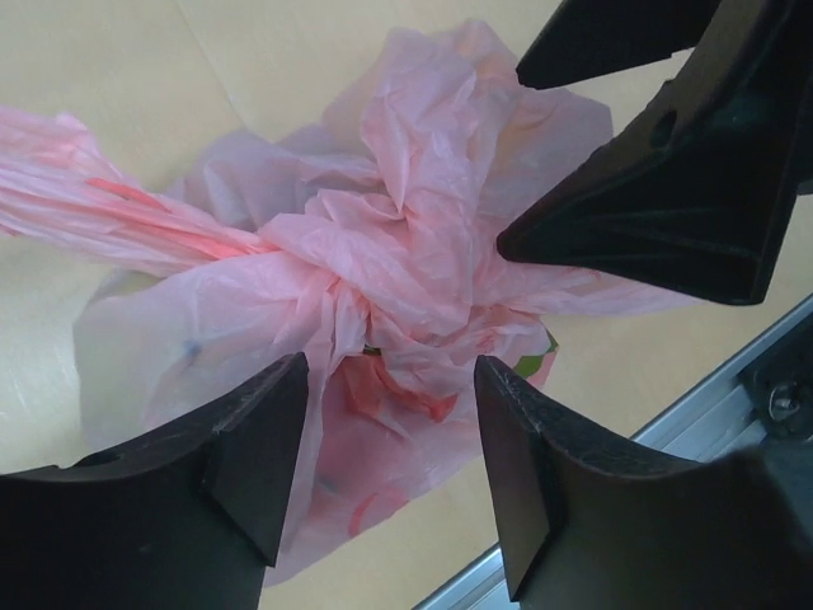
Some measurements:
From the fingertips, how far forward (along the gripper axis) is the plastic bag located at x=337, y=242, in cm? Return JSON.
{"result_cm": 3.4}
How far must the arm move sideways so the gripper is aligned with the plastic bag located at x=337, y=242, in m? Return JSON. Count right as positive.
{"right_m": -0.017}
